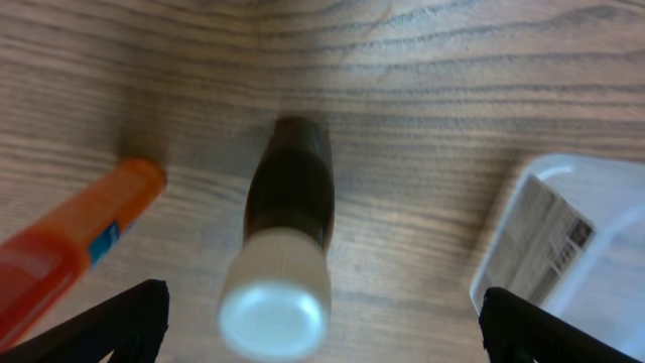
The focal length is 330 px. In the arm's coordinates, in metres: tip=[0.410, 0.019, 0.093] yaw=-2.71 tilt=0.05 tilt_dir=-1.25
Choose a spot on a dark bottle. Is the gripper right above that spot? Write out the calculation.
Dark bottle: at (276, 293)
Where the gripper would land: (320, 298)
Offset right in the picture ≈ -0.011 m
Offset up in the picture ≈ 0.015 m
Picture right, in the arm's axes = (cos(yaw), sin(yaw)) = (cos(-2.71), sin(-2.71)) = (-0.908, -0.418)
Picture up, in the arm's axes = (-sin(yaw), cos(yaw)) = (0.418, -0.908)
Move = offset right × picture right + offset up × picture up = -0.011 × (-0.908, -0.418) + 0.015 × (0.418, -0.908) = (0.016, -0.009) m
New position = tip + move = (0.410, 0.019) + (0.016, -0.009) = (0.426, 0.010) m
Length of the move = √(0.016² + (-0.009)²) = 0.018 m
Lined up (within 0.02 m)? 0.018 < 0.02, so yes
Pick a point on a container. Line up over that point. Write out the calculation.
Container: at (565, 257)
Where the gripper would land: (320, 298)
Offset right in the picture ≈ 0.102 m
Offset up in the picture ≈ -0.012 m (as if seen from straight overhead; perspective puts the point's pixel above the landing spot)
Picture right, in the arm's axes = (cos(yaw), sin(yaw)) = (cos(-2.71), sin(-2.71)) = (-0.908, -0.418)
Picture up, in the arm's axes = (-sin(yaw), cos(yaw)) = (0.418, -0.908)
Move = offset right × picture right + offset up × picture up = 0.102 × (-0.908, -0.418) + (-0.012) × (0.418, -0.908) = (-0.098, -0.032) m
New position = tip + move = (0.410, 0.019) + (-0.098, -0.032) = (0.312, -0.013) m
Length of the move = √((-0.098)² + (-0.032)²) = 0.103 m
Lined up to begin with (within 0.02 m)? 0.103 ≥ 0.02, so no
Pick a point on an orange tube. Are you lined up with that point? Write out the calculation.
Orange tube: at (52, 251)
Where the gripper would land: (320, 298)
Offset right in the picture ≈ -0.094 m
Offset up in the picture ≈ 0.001 m
Picture right, in the arm's axes = (cos(yaw), sin(yaw)) = (cos(-2.71), sin(-2.71)) = (-0.908, -0.418)
Picture up, in the arm's axes = (-sin(yaw), cos(yaw)) = (0.418, -0.908)
Move = offset right × picture right + offset up × picture up = -0.094 × (-0.908, -0.418) + 0.001 × (0.418, -0.908) = (0.086, 0.038) m
New position = tip + move = (0.410, 0.019) + (0.086, 0.038) = (0.496, 0.057) m
Length of the move = √(0.086² + 0.038²) = 0.094 m
Lined up (within 0.02 m)? 0.094 ≥ 0.02, so no
